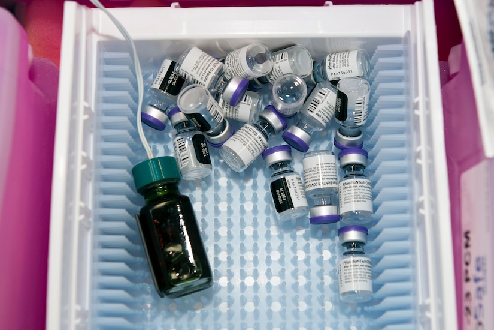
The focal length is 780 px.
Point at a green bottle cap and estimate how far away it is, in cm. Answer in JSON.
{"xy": [155, 171], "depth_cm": 33.5}
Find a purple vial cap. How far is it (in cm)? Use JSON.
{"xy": [324, 219], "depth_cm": 35.3}
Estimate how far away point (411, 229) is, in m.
0.34
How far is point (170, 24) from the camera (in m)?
0.35
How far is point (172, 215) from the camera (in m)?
0.34
